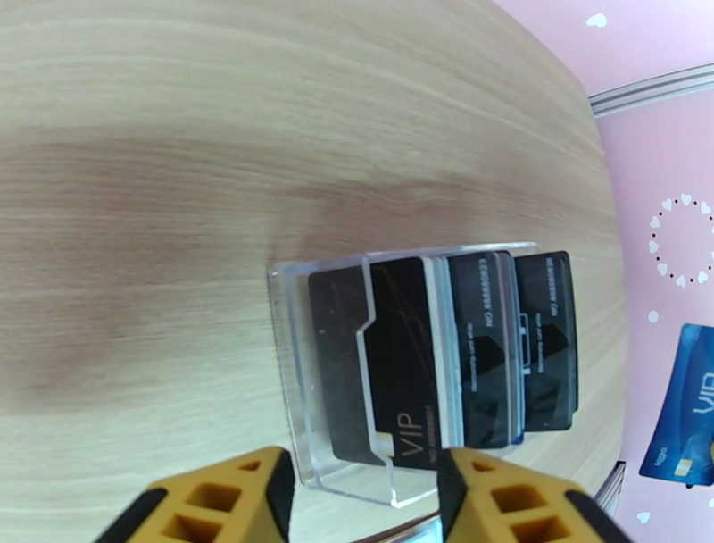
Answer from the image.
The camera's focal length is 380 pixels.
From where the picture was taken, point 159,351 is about 12.8 cm away.
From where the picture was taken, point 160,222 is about 13.2 cm away.
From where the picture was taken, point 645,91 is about 46.4 cm away.
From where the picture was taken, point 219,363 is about 14.2 cm away.
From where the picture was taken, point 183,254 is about 13.7 cm away.
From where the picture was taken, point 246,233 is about 15.4 cm away.
